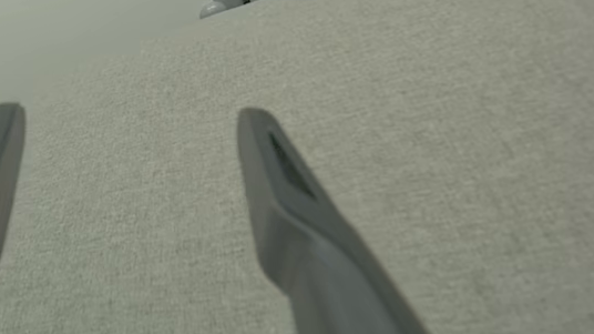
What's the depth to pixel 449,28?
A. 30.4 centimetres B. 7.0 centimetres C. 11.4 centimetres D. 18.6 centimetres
A. 30.4 centimetres
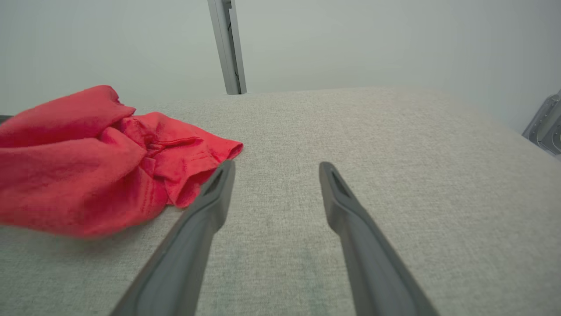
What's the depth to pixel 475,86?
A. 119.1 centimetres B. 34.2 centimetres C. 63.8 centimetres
C. 63.8 centimetres
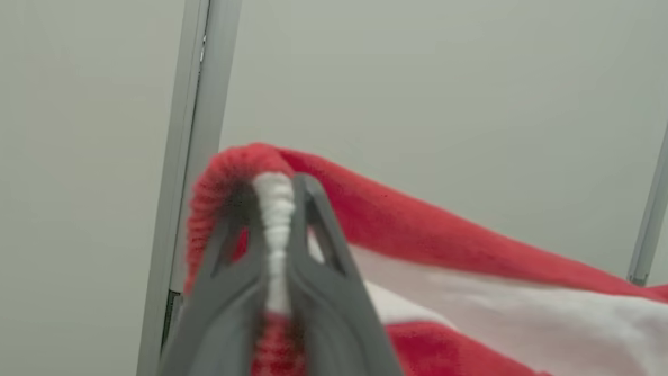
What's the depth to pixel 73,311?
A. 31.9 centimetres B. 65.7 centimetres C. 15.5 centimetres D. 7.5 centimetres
B. 65.7 centimetres
